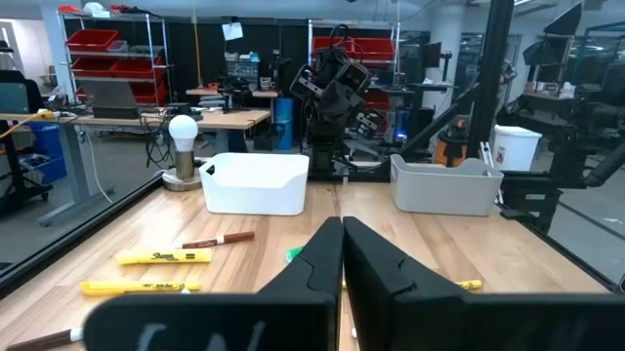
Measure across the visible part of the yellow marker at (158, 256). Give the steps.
Real size: about 12.7 cm
Endpoints: (117, 258), (210, 255)
Apparent size = sqrt((210 - 117)^2 + (258 - 255)^2) = 93 px
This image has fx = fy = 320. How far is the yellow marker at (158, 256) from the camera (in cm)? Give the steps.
Distance from the camera = focal length * real size / apparent size = 320 * 12.7 / 93 = 43.7 cm
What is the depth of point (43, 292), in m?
0.366
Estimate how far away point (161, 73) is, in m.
3.680
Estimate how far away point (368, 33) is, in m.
4.111
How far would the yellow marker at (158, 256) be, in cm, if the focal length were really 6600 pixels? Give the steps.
Distance from the camera = focal length * real size / apparent size = 6600 * 12.7 / 93 = 901.3 cm
